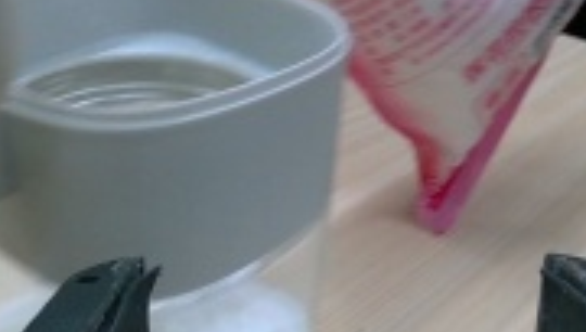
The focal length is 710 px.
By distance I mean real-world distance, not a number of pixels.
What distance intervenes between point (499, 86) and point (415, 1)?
1.67 inches

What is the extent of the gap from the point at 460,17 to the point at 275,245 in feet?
0.38

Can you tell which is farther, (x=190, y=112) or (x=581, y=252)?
(x=581, y=252)

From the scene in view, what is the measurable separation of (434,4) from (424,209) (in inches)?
3.26

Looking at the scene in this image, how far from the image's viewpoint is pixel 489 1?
0.22 metres

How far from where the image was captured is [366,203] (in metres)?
0.28

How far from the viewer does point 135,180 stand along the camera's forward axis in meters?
0.11

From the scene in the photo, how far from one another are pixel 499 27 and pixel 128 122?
148 millimetres

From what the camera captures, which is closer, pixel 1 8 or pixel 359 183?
pixel 1 8

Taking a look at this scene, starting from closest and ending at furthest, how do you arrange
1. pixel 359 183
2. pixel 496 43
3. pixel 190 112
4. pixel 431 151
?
1. pixel 190 112
2. pixel 496 43
3. pixel 431 151
4. pixel 359 183

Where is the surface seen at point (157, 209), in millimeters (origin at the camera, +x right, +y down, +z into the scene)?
(-22, 7, 117)

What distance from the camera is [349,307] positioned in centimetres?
22.7

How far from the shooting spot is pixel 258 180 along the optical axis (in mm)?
128

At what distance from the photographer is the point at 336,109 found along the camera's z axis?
0.14 m

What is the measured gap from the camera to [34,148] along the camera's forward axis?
0.11 metres

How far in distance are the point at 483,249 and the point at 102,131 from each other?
18.6 cm

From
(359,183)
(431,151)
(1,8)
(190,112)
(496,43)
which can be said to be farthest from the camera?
(359,183)

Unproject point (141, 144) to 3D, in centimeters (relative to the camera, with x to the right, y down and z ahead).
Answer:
(-2.3, -0.3, 11.1)

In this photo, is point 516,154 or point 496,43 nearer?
point 496,43

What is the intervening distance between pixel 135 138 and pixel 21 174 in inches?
0.80

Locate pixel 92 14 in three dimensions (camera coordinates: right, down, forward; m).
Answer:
(-0.046, -0.034, 0.168)

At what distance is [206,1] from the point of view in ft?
0.56

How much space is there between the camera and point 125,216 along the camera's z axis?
0.12m
